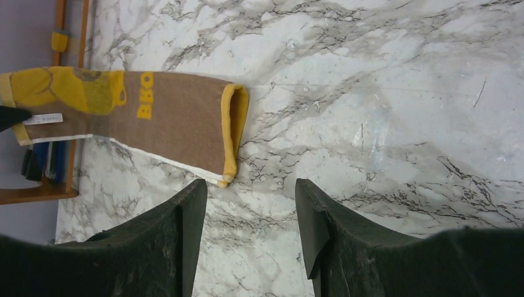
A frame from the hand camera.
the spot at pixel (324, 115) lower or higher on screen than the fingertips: higher
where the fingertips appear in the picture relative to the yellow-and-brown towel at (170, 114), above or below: below
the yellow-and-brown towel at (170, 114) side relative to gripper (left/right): left
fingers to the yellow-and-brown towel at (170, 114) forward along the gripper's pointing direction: 20.3 cm
